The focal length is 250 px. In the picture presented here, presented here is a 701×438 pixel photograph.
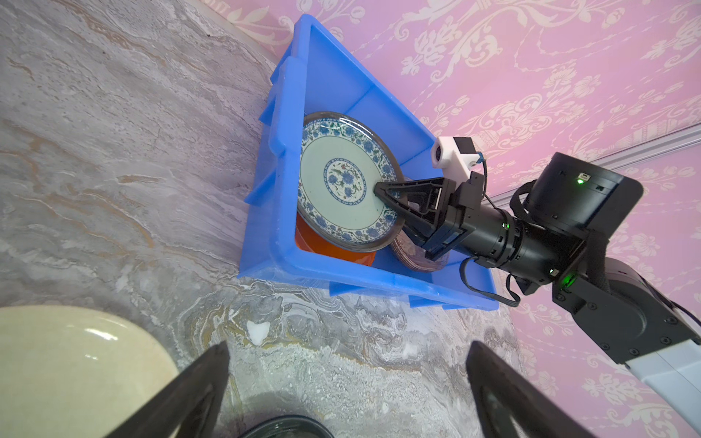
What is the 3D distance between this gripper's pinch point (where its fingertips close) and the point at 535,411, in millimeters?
58

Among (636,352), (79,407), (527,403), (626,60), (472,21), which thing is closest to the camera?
(527,403)

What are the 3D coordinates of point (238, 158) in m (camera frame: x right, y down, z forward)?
(-0.111, -0.054, 0.251)

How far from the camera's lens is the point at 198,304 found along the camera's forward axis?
0.188m

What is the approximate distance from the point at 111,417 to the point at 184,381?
123 mm

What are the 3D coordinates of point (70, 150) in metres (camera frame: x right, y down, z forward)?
(-0.187, -0.041, 0.165)

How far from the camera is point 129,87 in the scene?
0.202 meters

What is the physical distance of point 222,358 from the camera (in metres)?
0.093

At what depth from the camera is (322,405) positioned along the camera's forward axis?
22.9cm

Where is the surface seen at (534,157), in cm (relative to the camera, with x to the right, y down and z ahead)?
(48.2, -13.9, 63.4)

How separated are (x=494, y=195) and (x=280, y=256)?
84.9cm

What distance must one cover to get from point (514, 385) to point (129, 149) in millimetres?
262

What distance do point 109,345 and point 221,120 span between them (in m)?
0.195

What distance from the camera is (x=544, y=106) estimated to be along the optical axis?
1.576ft

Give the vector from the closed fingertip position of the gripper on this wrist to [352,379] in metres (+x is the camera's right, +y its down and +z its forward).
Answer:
(0.005, 0.113, 0.165)

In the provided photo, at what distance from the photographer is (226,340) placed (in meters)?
0.193

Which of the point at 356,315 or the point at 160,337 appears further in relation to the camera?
the point at 356,315

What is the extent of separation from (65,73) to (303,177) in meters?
0.183

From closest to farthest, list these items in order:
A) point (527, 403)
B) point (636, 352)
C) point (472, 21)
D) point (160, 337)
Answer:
point (527, 403)
point (160, 337)
point (636, 352)
point (472, 21)

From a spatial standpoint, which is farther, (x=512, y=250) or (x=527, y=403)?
(x=512, y=250)

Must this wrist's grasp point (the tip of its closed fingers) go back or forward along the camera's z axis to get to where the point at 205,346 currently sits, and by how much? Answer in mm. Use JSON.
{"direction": "forward", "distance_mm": 87}

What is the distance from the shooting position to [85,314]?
13.5cm

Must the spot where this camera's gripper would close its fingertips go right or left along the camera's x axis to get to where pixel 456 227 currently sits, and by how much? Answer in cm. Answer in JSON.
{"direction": "right", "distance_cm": 10.3}

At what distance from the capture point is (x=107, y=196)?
171 mm

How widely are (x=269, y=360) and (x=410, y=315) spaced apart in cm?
22.6

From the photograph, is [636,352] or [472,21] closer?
[636,352]

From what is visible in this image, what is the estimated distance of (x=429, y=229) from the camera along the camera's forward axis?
0.252 metres
